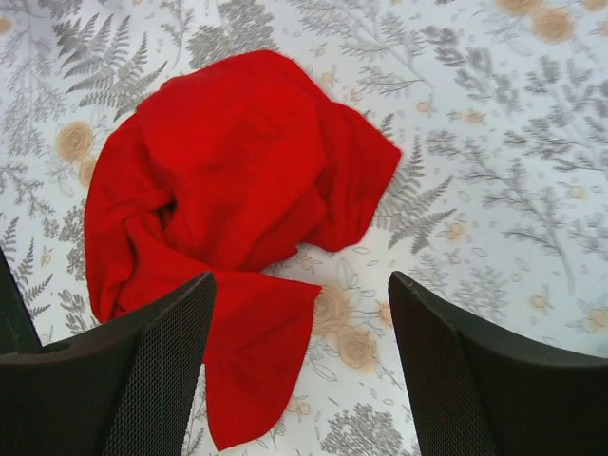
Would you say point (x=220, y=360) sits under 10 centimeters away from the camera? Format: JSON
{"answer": false}
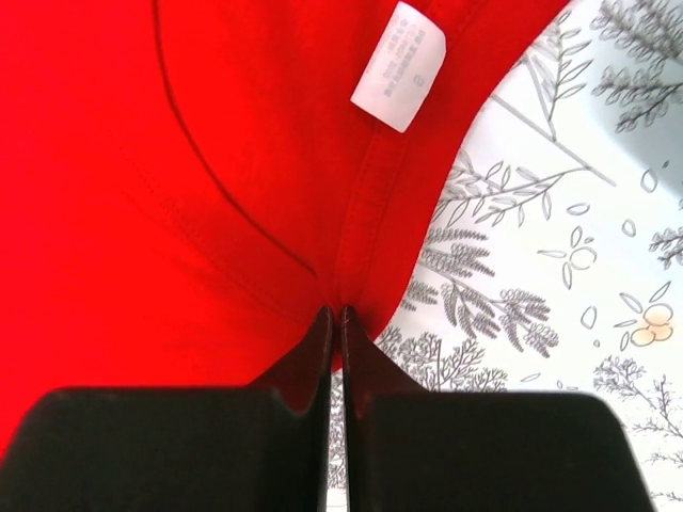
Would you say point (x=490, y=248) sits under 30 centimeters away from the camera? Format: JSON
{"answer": true}
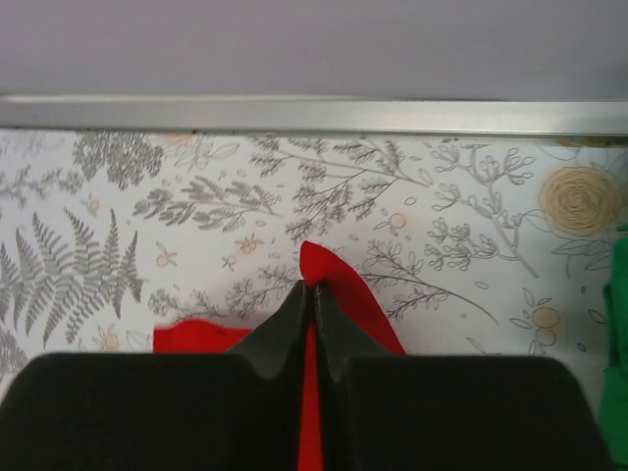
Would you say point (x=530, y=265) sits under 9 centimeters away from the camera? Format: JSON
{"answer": false}
